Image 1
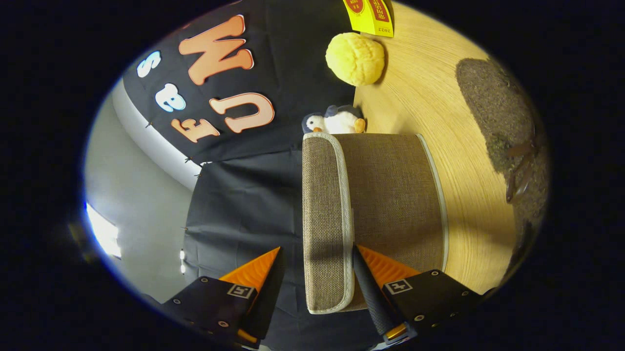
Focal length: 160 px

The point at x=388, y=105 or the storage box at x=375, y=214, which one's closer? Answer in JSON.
{"result": "storage box at x=375, y=214"}
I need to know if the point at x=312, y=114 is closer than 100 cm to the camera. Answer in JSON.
{"result": true}
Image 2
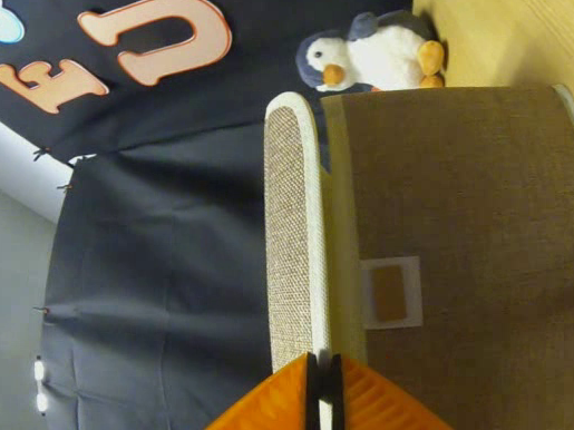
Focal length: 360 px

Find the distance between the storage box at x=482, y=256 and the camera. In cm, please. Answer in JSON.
{"result_cm": 16.1}
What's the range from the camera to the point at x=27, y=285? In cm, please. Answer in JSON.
{"result_cm": 211.5}
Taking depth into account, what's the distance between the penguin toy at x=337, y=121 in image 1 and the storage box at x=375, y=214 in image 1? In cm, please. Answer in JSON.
{"result_cm": 40.9}
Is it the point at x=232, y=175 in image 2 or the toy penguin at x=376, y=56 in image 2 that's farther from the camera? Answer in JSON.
{"result": "point at x=232, y=175 in image 2"}
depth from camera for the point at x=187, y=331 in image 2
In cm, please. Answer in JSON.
{"result_cm": 93.6}
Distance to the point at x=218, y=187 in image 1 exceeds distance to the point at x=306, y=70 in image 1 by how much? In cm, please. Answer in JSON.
{"result_cm": 56.7}
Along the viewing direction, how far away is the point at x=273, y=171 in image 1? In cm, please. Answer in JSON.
{"result_cm": 104.3}
